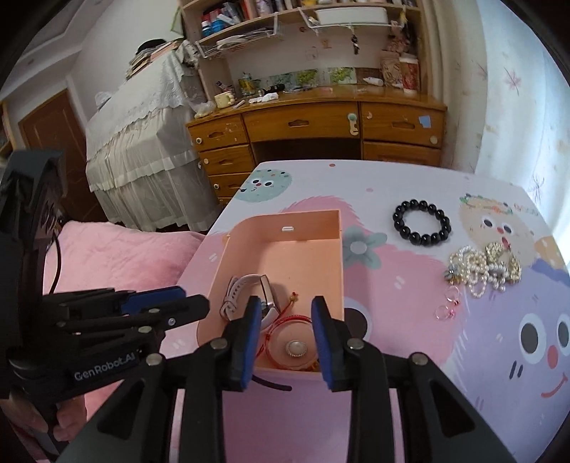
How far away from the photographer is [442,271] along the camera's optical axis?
212mm

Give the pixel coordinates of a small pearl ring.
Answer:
(295, 348)

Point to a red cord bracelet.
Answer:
[281,326]

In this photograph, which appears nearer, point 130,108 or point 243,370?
point 243,370

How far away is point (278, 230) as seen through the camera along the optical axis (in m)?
0.28

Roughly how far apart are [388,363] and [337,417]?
13.1 centimetres

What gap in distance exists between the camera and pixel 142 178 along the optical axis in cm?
117.5

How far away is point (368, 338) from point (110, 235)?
3.175 feet

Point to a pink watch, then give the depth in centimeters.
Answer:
(249, 281), 25.1 centimeters

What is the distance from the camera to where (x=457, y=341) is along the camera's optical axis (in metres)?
0.15

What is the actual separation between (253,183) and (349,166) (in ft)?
0.65

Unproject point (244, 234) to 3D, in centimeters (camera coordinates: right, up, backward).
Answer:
(-5.3, 1.4, -27.4)

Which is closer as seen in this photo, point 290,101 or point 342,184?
point 342,184

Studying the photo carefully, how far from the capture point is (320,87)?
89.1 centimetres

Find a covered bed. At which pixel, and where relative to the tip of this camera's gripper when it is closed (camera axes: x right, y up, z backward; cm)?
(143, 125), offset (-85.8, 75.6, -81.9)

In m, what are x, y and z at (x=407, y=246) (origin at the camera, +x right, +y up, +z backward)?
(0.155, -0.002, -0.248)

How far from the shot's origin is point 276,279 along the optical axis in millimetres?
256

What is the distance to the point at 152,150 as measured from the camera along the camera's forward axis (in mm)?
983

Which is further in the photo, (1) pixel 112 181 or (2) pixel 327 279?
(1) pixel 112 181

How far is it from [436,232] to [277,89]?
115.9 centimetres

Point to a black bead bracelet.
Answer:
(422,223)

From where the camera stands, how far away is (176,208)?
130.1cm

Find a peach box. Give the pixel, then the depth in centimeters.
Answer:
[321, 221], 26.0 centimeters
